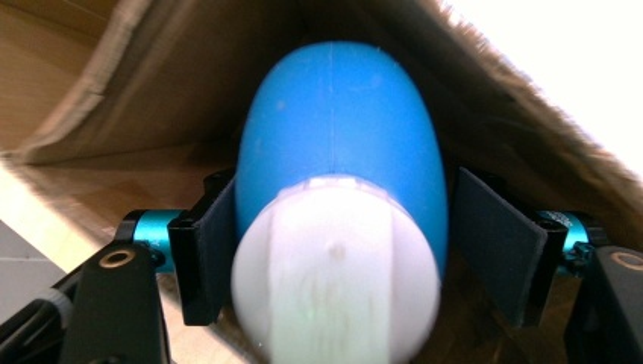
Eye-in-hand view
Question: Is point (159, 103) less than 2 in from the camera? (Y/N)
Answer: N

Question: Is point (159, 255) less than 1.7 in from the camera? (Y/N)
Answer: N

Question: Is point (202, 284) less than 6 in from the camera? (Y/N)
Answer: Y

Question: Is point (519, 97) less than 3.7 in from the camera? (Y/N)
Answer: Y

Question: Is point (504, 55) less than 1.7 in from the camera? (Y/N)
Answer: N

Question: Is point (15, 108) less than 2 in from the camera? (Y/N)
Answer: N

